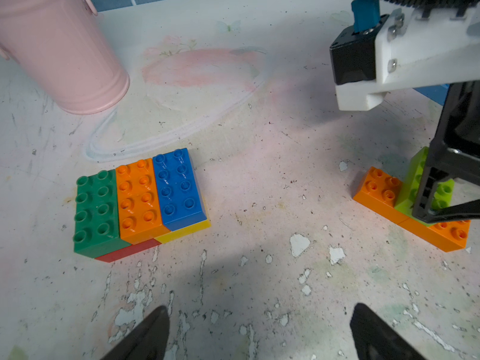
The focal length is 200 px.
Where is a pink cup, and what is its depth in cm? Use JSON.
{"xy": [48, 33], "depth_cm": 18.6}
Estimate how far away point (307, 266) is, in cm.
18.3
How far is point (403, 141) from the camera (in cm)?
24.0
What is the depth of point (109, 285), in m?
0.176
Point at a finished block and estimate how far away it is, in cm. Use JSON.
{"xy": [97, 240], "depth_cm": 15.1}
